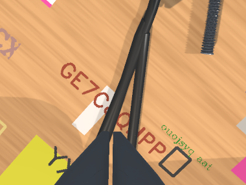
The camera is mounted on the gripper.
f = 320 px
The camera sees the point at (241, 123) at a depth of 14.9 cm.
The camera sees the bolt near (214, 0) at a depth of 13.1 cm.
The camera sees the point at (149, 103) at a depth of 15.1 cm.
